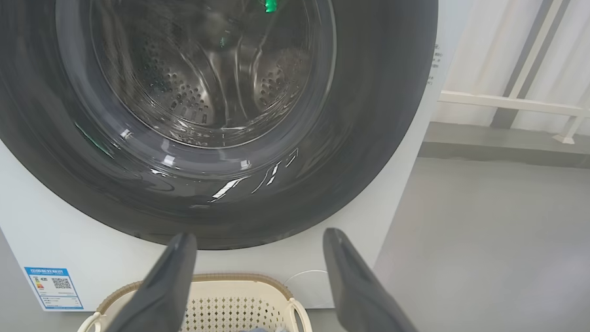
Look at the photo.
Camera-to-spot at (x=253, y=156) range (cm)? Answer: 44.1 cm
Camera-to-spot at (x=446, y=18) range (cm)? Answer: 37.3 cm
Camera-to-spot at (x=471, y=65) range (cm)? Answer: 133.0 cm
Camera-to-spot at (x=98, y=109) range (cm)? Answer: 37.4 cm
